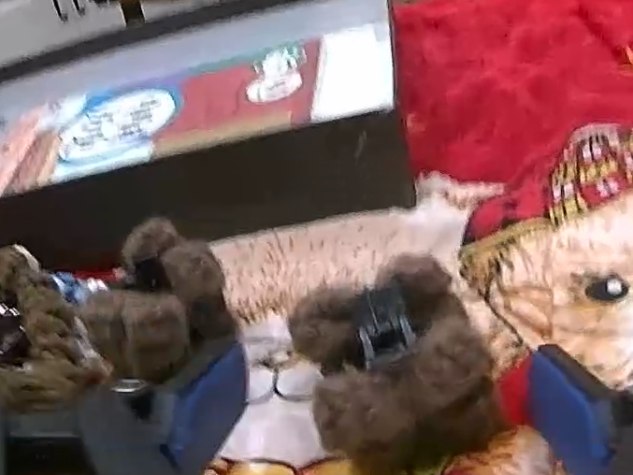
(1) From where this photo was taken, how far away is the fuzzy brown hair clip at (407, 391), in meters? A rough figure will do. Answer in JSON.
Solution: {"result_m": 0.15}
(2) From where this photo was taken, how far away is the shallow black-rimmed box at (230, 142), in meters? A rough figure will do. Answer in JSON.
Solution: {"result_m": 0.24}
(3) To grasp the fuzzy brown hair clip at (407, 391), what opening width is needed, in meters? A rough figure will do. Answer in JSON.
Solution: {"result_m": 0.04}
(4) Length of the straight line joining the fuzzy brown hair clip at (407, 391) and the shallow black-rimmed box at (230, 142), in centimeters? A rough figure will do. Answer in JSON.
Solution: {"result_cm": 12}
